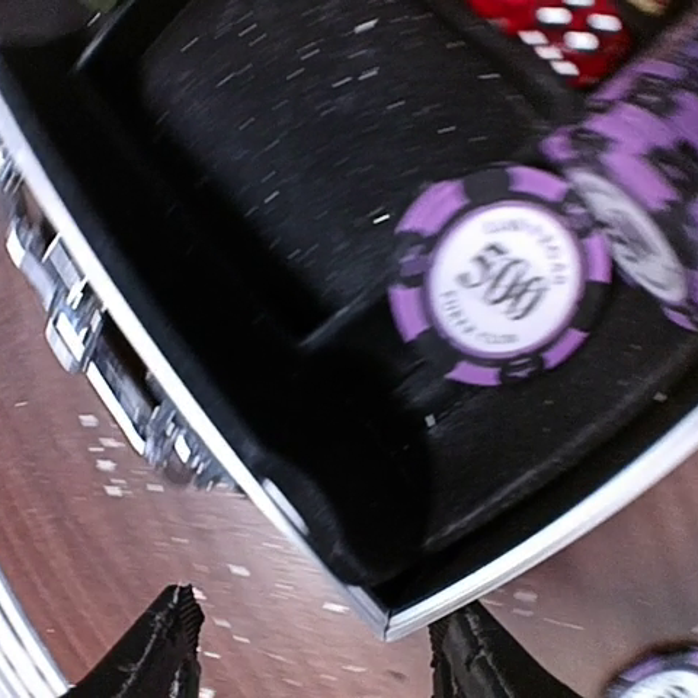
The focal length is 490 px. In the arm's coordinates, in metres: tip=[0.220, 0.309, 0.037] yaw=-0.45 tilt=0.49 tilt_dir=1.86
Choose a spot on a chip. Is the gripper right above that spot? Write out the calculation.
Chip: at (503, 275)
Going straight down, the gripper lands at: (349, 555)
Error right in the picture ~ 0.034 m
Error up in the picture ~ 0.067 m
Picture right, in the arm's axes = (cos(yaw), sin(yaw)) = (cos(-0.45), sin(-0.45)) = (0.900, -0.435)
Picture up, in the arm's axes = (-sin(yaw), cos(yaw)) = (0.435, 0.900)
Move = error right * picture right + error up * picture up = 0.034 * (0.900, -0.435) + 0.067 * (0.435, 0.900) = (0.060, 0.046) m
Goal = tip + move = (0.220, 0.309) + (0.060, 0.046) = (0.280, 0.355) m
Distance to move = sqrt(0.060**2 + 0.046**2) = 0.076 m
Lined up (within 0.02 m)? 0.076 >= 0.02, so no
